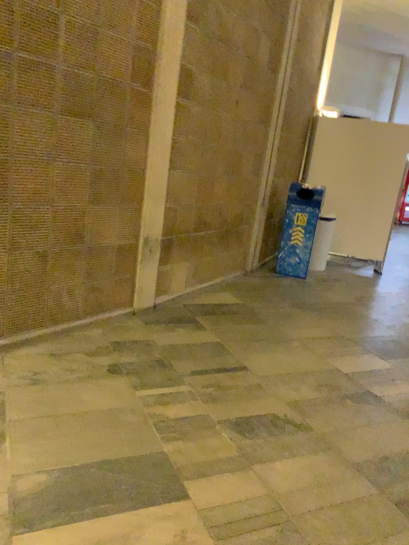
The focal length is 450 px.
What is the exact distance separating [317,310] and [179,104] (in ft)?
6.96

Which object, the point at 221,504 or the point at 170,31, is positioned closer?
the point at 221,504

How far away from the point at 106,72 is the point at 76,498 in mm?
2251

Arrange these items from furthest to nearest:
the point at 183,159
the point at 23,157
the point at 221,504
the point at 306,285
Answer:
the point at 306,285
the point at 183,159
the point at 23,157
the point at 221,504

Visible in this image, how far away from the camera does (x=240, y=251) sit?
4.82 meters

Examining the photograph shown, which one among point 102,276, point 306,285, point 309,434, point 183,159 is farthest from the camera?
point 306,285

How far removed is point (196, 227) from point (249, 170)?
105 centimetres

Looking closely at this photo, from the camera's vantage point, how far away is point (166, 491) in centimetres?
165

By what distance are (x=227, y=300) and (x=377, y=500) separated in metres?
2.35

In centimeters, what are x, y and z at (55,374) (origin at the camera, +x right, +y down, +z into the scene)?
(-78, 57, 236)

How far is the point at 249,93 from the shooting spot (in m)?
4.16

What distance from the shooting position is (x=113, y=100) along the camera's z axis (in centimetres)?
276

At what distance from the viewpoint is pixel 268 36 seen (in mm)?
4258

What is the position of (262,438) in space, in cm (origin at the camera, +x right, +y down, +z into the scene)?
(27, 78, 205)

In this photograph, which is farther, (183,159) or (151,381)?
(183,159)

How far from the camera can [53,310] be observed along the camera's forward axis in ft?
9.23

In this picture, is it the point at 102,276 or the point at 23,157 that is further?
the point at 102,276

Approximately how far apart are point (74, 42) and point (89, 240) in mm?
1142

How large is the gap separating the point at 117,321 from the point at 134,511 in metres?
1.74

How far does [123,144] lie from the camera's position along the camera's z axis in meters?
2.92

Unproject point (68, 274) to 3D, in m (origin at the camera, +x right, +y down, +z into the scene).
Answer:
(-0.85, 0.05, 2.83)

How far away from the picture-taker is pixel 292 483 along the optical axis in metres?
1.79

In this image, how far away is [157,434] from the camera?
1975mm
